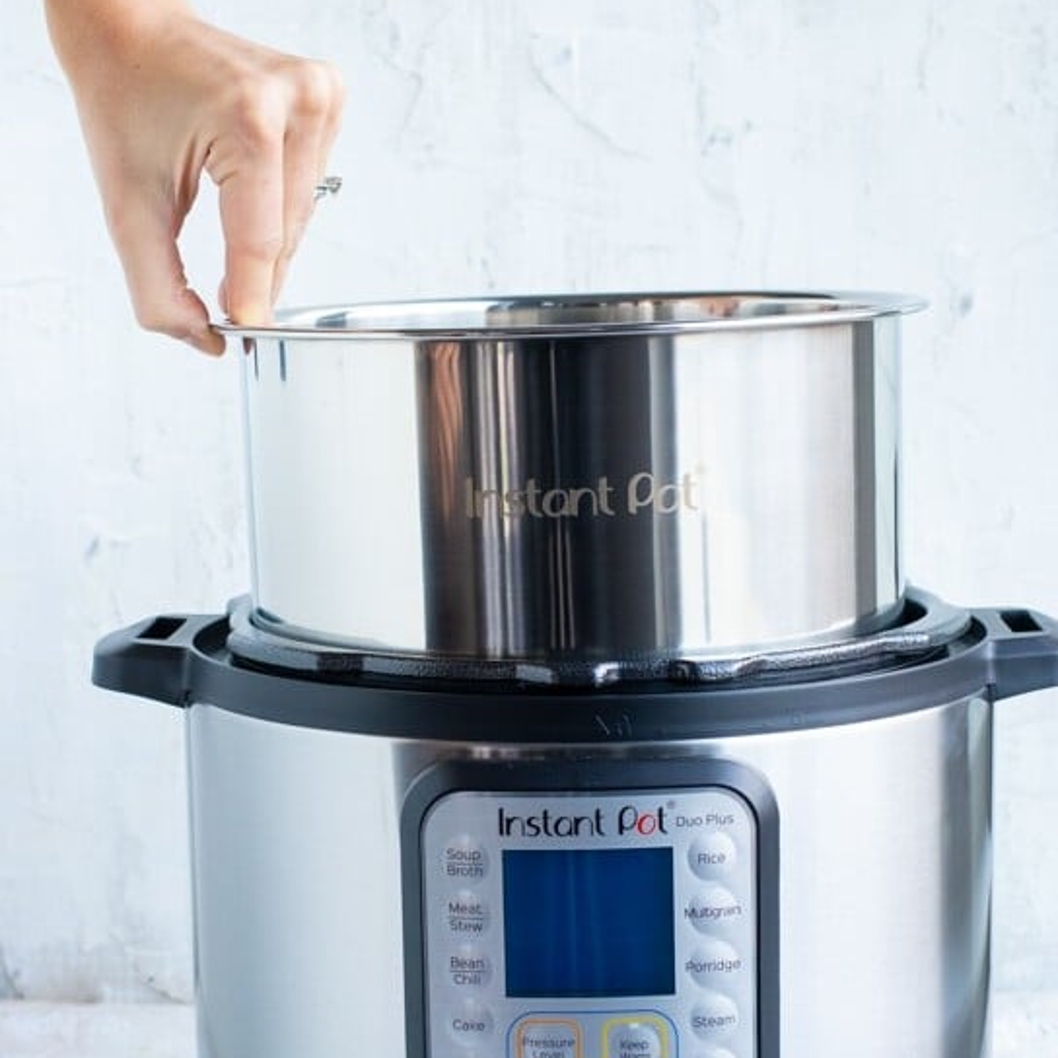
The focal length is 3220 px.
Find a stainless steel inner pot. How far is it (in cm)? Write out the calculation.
Position in the image: (574, 473)
Edges: (253, 479), (895, 467)
Size in the image = sqrt((895 - 253)^2 + (479 - 467)^2) = 642 px
Real size ≈ 20.0 cm
Distance from the camera = focal length * real size / size in the image = 3220 * 20.0 / 642 = 100.3 cm
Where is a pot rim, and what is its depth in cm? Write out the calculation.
Position in the image: (574, 317)
Edges: (212, 323), (924, 306)
Size in the image = sqrt((924 - 212)^2 + (323 - 306)^2) = 712 px
Real size ≈ 27.5 cm
Distance from the camera = focal length * real size / size in the image = 3220 * 27.5 / 712 = 124.4 cm
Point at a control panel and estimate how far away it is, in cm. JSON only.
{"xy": [590, 1012], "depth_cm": 100.1}
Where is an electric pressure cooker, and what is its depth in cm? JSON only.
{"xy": [586, 831], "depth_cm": 99.1}
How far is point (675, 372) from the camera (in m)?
0.988
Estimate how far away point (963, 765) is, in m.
1.055
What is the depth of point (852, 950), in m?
1.026
